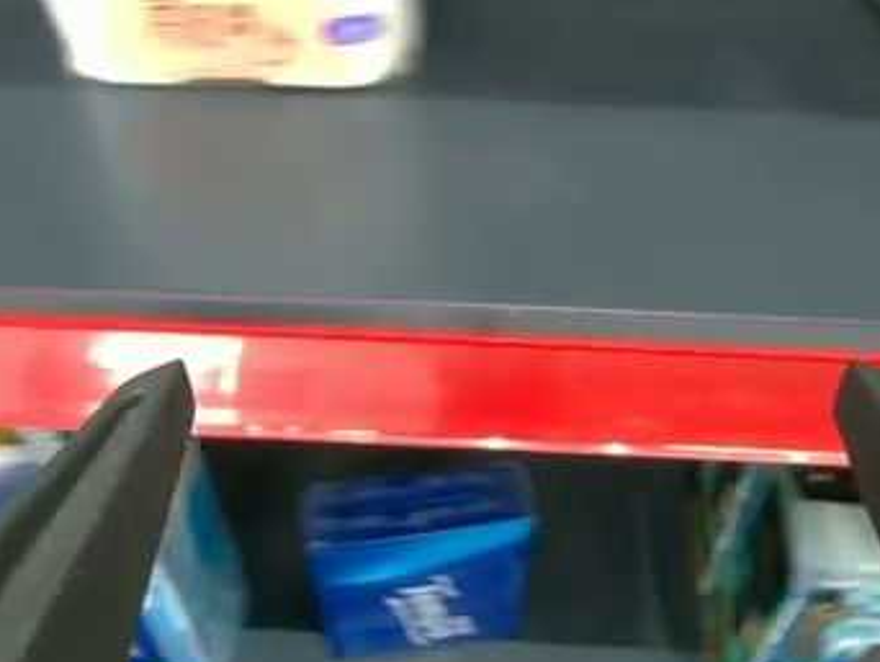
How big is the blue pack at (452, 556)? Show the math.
True size ≈ 13.7 cm
Edge pixels: (312, 574), (529, 547)
Size in the image = √((529 - 312)² + (574 - 547)²) = 219 px
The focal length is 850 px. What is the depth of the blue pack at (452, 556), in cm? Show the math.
Depth = focal length × true size / size in the image = 850 × 13.7 / 219 = 53.2 cm
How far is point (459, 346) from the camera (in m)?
0.260
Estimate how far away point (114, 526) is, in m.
0.098
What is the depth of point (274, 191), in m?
0.308
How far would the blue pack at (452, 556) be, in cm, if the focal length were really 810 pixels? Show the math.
Depth = focal length × true size / size in the image = 810 × 13.7 / 219 = 50.7 cm
